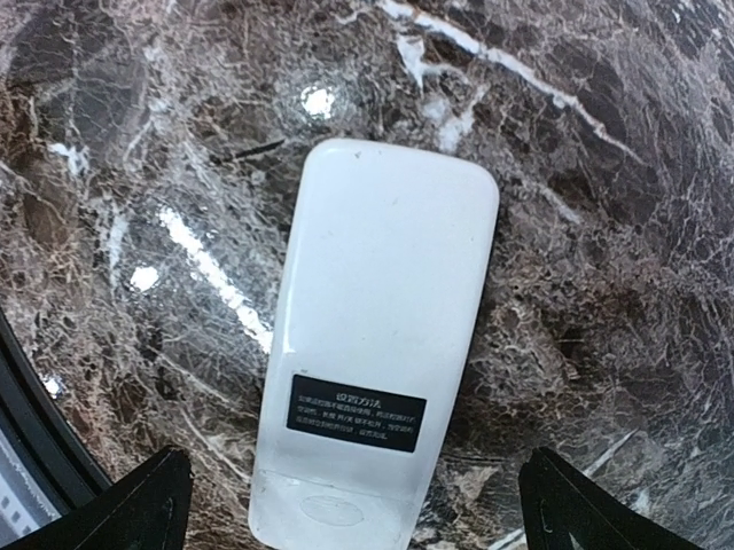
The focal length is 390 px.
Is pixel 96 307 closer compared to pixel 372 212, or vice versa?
pixel 372 212

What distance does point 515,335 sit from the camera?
0.115m

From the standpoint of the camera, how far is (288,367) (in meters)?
0.104

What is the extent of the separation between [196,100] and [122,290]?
2.91 inches

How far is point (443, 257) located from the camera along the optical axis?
0.327 ft

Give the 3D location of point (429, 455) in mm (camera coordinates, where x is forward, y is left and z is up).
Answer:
(102, -21, -51)

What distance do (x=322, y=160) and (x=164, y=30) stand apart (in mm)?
96

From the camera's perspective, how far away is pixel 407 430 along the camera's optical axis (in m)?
0.102

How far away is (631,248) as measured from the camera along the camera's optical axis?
0.359ft

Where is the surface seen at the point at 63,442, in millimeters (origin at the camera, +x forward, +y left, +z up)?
(135, 135, -77)

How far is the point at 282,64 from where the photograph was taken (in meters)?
0.118

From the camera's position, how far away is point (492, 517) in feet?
0.387

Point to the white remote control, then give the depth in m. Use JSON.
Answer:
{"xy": [379, 298], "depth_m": 0.101}

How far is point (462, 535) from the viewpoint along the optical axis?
11.9cm

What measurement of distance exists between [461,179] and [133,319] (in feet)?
0.394

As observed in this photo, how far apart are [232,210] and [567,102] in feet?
0.384
